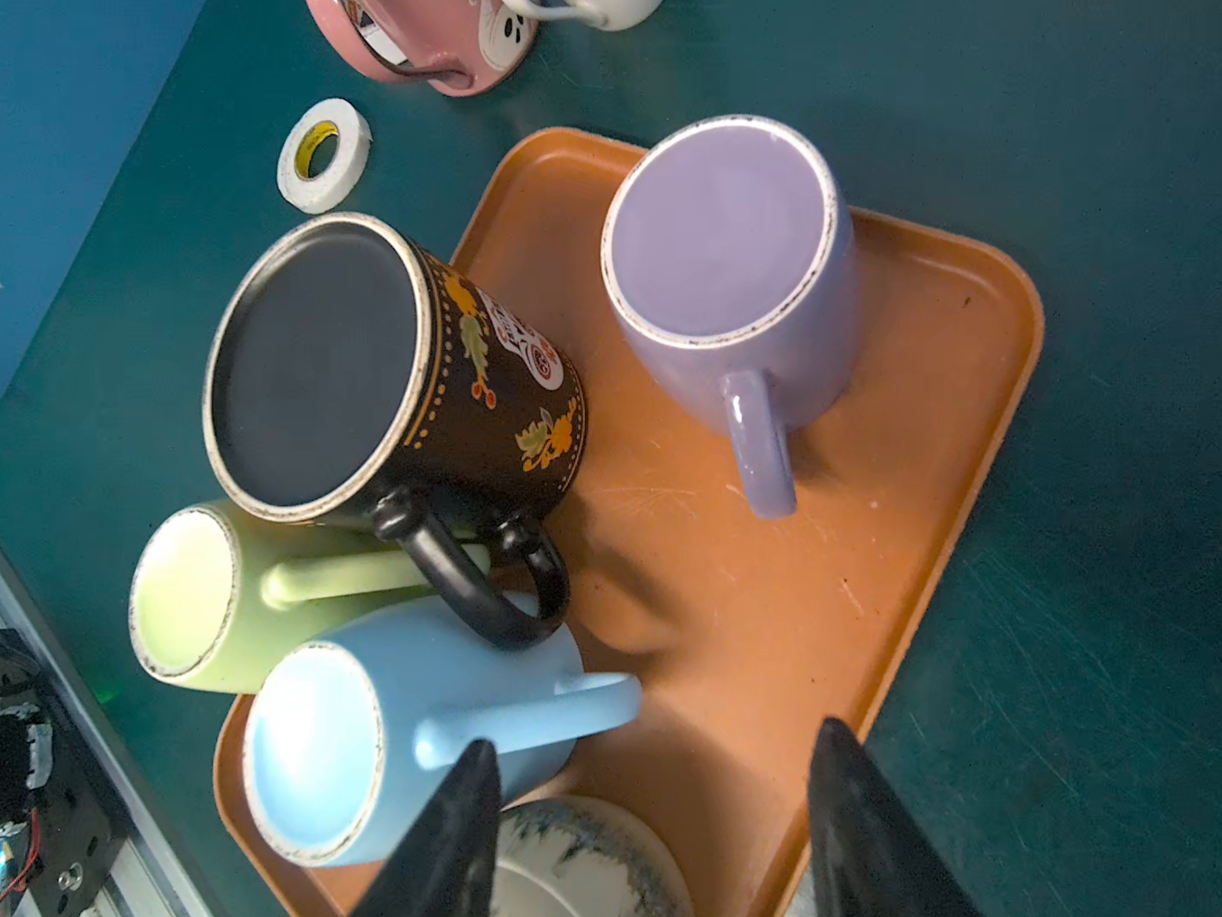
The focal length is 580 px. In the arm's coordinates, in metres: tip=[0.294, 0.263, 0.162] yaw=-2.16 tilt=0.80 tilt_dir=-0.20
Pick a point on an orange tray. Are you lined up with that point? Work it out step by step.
Orange tray: at (761, 618)
Going straight down, the gripper lands at: (760, 681)
Error right in the picture ≈ 0.002 m
Error up in the picture ≈ 0.023 m
Picture right, in the arm's axes = (cos(yaw), sin(yaw)) = (cos(-2.16), sin(-2.16)) = (-0.556, -0.831)
Picture up, in the arm's axes = (-sin(yaw), cos(yaw)) = (0.831, -0.556)
Move = error right * picture right + error up * picture up = 0.002 * (-0.556, -0.831) + 0.023 * (0.831, -0.556) = (0.018, -0.014) m
Goal = tip + move = (0.294, 0.263) + (0.018, -0.014) = (0.312, 0.249) m
Length of the move = sqrt(0.018^2 + (-0.014)^2) = 0.023 m
Lined up (within 0.02 m)? 0.023 >= 0.02, so no
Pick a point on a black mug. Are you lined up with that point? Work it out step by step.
Black mug: at (393, 414)
Going straight down, the gripper lands at: (760, 681)
Error right in the picture ≈ -0.092 m
Error up in the picture ≈ 0.079 m
Picture right, in the arm's axes = (cos(yaw), sin(yaw)) = (cos(-2.16), sin(-2.16)) = (-0.556, -0.831)
Picture up, in the arm's axes = (-sin(yaw), cos(yaw)) = (0.831, -0.556)
Move = error right * picture right + error up * picture up = -0.092 * (-0.556, -0.831) + 0.079 * (0.831, -0.556) = (0.117, 0.033) m
Goal = tip + move = (0.294, 0.263) + (0.117, 0.033) = (0.411, 0.296) m
Length of the move = sqrt(0.117^2 + 0.033^2) = 0.122 m
Lined up (within 0.02 m)? 0.122 >= 0.02, so no
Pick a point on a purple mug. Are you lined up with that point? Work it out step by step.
Purple mug: at (726, 227)
Going straight down, the gripper lands at: (760, 681)
Error right in the picture ≈ 0.010 m (measured in the arm's xy plane; from this camera angle, the point appears left of the landing spot)
Error up in the picture ≈ 0.129 m
Picture right, in the arm's axes = (cos(yaw), sin(yaw)) = (cos(-2.16), sin(-2.16)) = (-0.556, -0.831)
Picture up, in the arm's axes = (-sin(yaw), cos(yaw)) = (0.831, -0.556)
Move = error right * picture right + error up * picture up = 0.010 * (-0.556, -0.831) + 0.129 * (0.831, -0.556) = (0.102, -0.080) m
Goal = tip + move = (0.294, 0.263) + (0.102, -0.080) = (0.396, 0.183) m
Length of the move = sqrt(0.102^2 + (-0.080)^2) = 0.130 m
Lined up (within 0.02 m)? 0.130 >= 0.02, so no
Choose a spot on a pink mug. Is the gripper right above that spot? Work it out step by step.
Pink mug: at (416, 27)
Going straight down, the gripper lands at: (760, 681)
Error right in the picture ≈ -0.148 m
Error up in the picture ≈ 0.290 m
Picture right, in the arm's axes = (cos(yaw), sin(yaw)) = (cos(-2.16), sin(-2.16)) = (-0.556, -0.831)
Picture up, in the arm's axes = (-sin(yaw), cos(yaw)) = (0.831, -0.556)
Move = error right * picture right + error up * picture up = -0.148 * (-0.556, -0.831) + 0.290 * (0.831, -0.556) = (0.323, -0.038) m
Goal = tip + move = (0.294, 0.263) + (0.323, -0.038) = (0.617, 0.225) m
Length of the move = sqrt(0.323^2 + (-0.038)^2) = 0.325 m
Lined up (within 0.02 m)? 0.325 >= 0.02, so no
